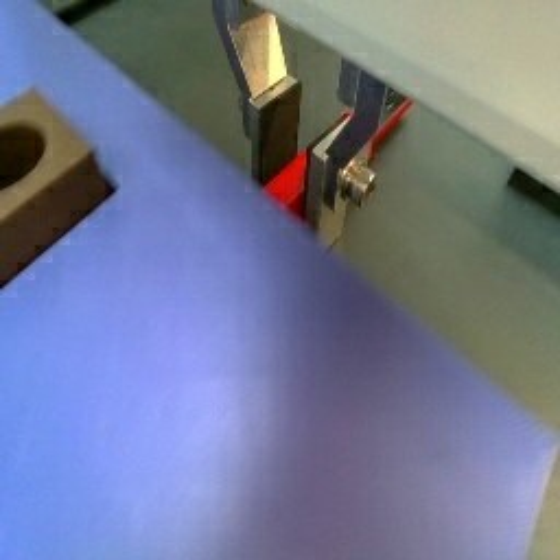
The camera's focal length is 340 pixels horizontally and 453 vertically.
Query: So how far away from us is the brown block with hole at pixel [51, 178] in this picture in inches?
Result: 3 inches.
